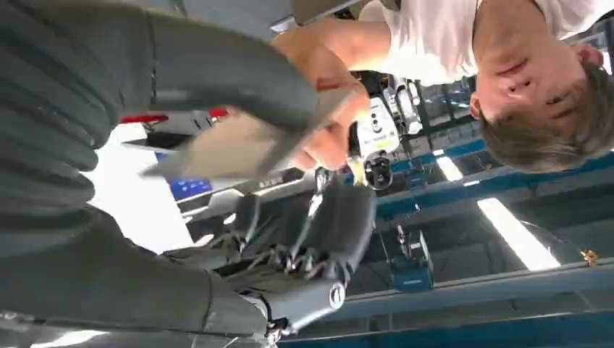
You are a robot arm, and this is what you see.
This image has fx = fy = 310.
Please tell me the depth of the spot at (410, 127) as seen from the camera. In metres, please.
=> The image puts the spot at (410, 127) at a depth of 2.13 m.
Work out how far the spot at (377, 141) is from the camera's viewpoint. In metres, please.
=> The camera's distance to the spot at (377, 141) comes out to 1.96 m.
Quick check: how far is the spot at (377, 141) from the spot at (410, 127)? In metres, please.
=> The vector from the spot at (377, 141) to the spot at (410, 127) has a length of 0.33 m.
